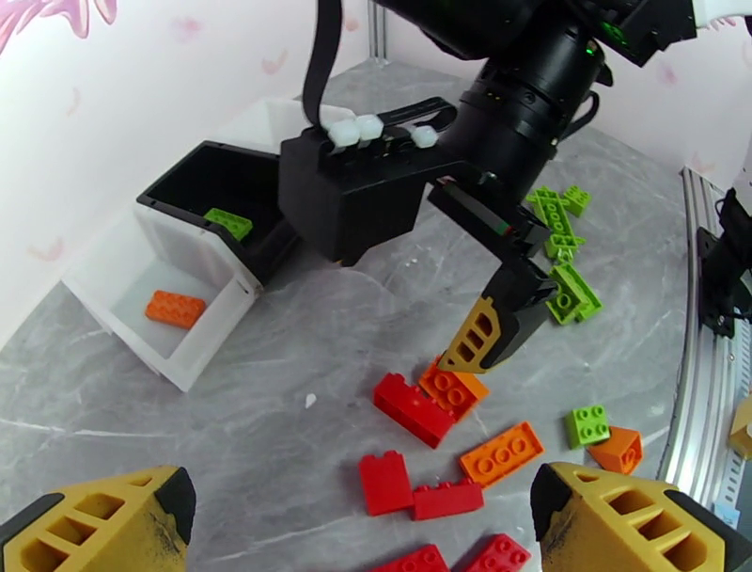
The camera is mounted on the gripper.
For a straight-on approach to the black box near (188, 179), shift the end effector 8.3 inches left and 0.8 inches up.
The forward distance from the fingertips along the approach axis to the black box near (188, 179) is 14.8 inches.
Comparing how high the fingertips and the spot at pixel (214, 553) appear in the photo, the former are higher.
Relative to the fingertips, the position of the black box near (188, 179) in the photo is higher.
